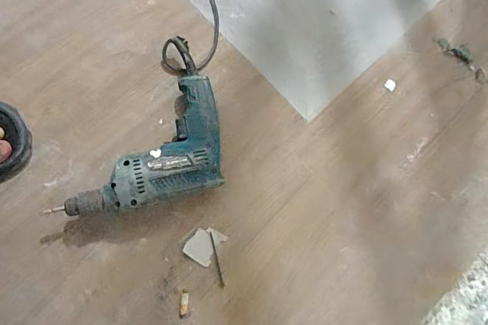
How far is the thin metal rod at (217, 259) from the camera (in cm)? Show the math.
Opposite edges: (210, 231), (222, 288)
Actual span: about 8.1 cm
Span in pixels = sqrt((222 - 210)^2 + (288 - 231)^2) = 58 px
Focal length: about 380 px
Depth = focal length * actual span / span in pixels = 380 * 8.1 / 58 = 53.1 cm
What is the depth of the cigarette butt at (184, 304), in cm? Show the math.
Opposite edges: (183, 291), (184, 318)
Actual span: about 3.7 cm
Span in pixels = sqrt((184 - 183)^2 + (318 - 291)^2) = 27 px
Depth = focal length * actual span / span in pixels = 380 * 3.7 / 27 = 52.1 cm
